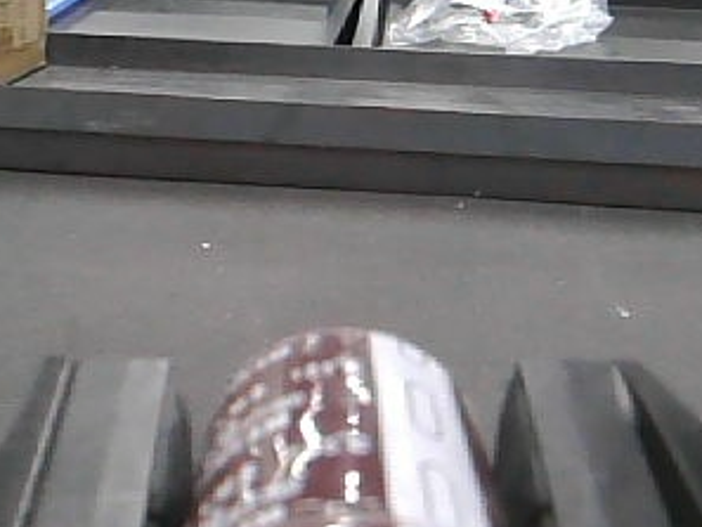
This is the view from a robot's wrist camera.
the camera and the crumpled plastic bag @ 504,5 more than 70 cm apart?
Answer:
Yes.
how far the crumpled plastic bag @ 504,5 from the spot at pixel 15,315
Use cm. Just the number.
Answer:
92.0
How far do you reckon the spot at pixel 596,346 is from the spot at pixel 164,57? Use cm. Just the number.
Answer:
58.0
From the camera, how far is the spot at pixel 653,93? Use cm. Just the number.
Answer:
112.9
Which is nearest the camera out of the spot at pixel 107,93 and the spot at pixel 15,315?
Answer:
spot at pixel 15,315
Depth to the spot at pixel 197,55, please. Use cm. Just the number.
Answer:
114.0
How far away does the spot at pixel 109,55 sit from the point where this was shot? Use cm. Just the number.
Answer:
114.8
